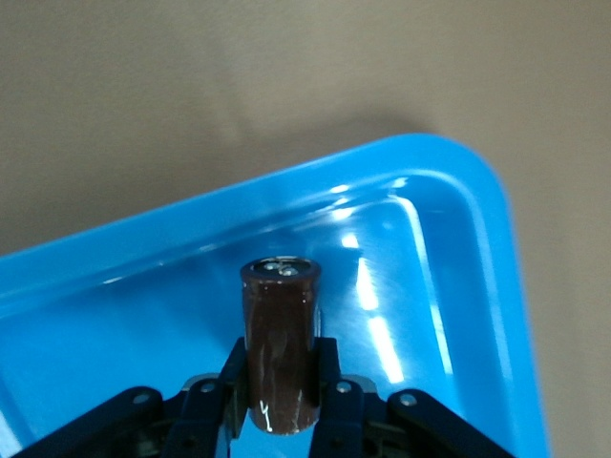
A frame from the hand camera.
Of the two, the surface at (438, 115) and the brown cylindrical capacitor at pixel (281, 334), which is closest to the camera?
the brown cylindrical capacitor at pixel (281, 334)
the depth at the surface at (123, 301)?
roughly 0.152 m
Which is nearer in depth, the surface at (266, 364) or the tray floor at pixel (421, 287)?
the surface at (266, 364)
Estimate the real-world distance between the brown cylindrical capacitor at pixel (281, 334) and the tray floor at pixel (421, 287).
roughly 0.069 m
Could you estimate how far the surface at (339, 233) is from the camera?
roughly 0.154 m
